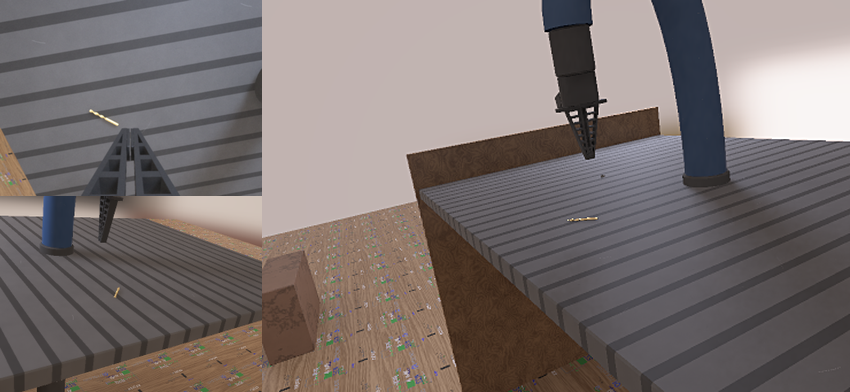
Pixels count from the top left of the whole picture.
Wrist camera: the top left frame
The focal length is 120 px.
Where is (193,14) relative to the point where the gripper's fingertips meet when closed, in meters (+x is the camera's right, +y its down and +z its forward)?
(0.087, -0.144, 0.066)

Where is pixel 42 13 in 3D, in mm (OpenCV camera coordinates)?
(-114, -109, 159)

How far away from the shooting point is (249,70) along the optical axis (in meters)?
0.194

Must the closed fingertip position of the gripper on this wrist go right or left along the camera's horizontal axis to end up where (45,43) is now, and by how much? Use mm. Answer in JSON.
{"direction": "left", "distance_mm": 116}

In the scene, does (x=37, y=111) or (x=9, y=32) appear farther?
(x=37, y=111)

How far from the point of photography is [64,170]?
22.7cm

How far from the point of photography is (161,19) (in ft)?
0.552

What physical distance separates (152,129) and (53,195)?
233 millimetres

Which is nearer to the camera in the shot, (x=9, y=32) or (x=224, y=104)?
(x=9, y=32)

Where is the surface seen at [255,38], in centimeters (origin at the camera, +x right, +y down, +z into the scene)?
(18.3, -8.7, 18.2)

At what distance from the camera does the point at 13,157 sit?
3.598 feet

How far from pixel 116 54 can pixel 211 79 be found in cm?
15.2

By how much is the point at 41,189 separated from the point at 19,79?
212 mm

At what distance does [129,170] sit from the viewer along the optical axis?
0.772 ft

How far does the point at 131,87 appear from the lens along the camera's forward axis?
0.629 feet

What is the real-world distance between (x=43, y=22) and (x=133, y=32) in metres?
0.119

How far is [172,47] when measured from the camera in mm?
179

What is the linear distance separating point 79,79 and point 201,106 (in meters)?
0.200

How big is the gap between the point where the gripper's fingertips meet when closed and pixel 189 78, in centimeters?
14.1

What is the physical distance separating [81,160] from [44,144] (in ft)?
0.223

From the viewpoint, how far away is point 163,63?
0.184 metres

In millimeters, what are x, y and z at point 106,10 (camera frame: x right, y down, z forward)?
(-32, -115, 162)

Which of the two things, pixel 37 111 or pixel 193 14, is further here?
pixel 37 111

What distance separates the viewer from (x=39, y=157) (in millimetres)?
217
